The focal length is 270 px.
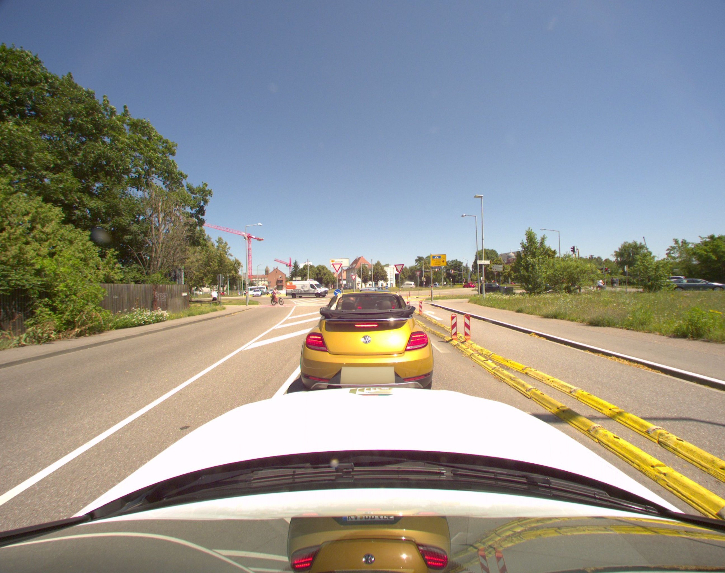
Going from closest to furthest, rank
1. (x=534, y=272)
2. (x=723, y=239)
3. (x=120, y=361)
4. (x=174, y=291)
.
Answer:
(x=120, y=361) < (x=174, y=291) < (x=534, y=272) < (x=723, y=239)

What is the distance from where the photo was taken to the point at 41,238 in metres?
11.1

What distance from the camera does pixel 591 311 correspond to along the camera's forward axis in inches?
346

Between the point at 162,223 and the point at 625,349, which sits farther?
the point at 162,223

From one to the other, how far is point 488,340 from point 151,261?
63.9 feet

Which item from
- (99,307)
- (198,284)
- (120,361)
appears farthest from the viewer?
(198,284)

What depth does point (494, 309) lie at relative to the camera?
14.9 metres

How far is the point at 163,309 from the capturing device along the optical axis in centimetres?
1597

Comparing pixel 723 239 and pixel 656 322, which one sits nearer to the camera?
pixel 656 322

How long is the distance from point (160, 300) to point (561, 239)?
2099 inches

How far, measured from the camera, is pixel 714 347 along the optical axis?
5.42 metres

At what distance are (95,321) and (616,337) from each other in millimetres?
16994

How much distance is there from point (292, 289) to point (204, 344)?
116 feet

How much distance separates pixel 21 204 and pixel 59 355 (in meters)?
8.27

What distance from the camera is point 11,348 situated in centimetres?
805

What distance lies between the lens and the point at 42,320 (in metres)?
9.27

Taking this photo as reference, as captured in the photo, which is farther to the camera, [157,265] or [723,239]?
[723,239]

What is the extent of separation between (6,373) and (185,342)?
3.44 m

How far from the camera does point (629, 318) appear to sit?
26.4ft

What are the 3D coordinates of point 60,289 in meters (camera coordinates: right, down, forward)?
(-11.16, 0.18, 9.85)

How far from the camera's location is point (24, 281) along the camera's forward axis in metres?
8.77

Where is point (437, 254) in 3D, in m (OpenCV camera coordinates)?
(6.63, -2.85, 25.64)

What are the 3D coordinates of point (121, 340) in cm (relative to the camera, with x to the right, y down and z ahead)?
(-878, 196, 969)
